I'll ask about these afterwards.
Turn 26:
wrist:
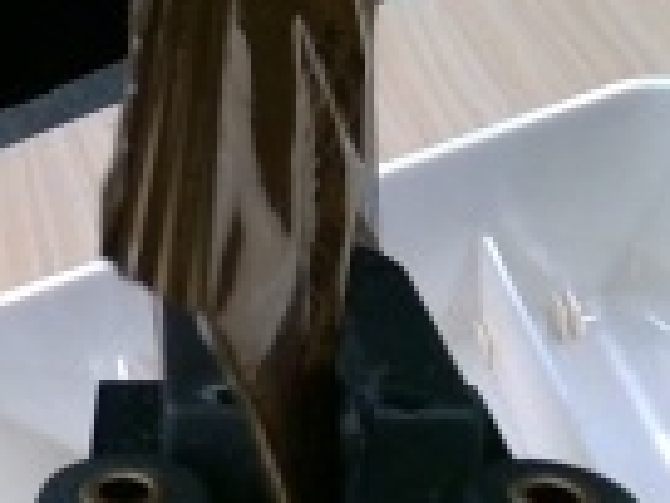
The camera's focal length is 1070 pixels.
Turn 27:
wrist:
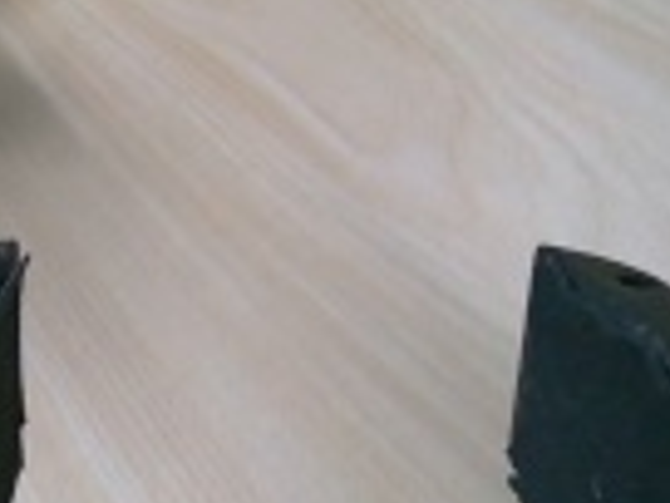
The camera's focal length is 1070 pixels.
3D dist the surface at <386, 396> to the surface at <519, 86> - 7.8 centimeters
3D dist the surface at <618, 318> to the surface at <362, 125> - 16.8 centimeters
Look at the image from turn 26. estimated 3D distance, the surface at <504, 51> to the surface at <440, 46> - 2.5 centimeters
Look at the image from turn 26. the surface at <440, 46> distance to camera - 43.9 centimeters
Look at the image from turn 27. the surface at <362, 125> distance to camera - 25.4 centimeters
